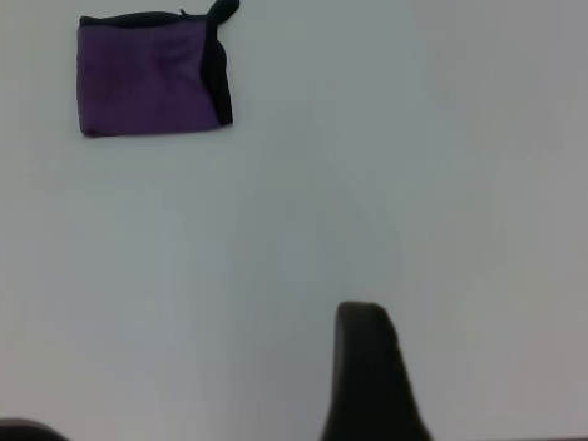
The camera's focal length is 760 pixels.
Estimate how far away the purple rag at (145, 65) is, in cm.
57.8
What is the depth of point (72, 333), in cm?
47.7
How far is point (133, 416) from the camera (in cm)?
44.9
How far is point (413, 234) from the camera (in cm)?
50.7
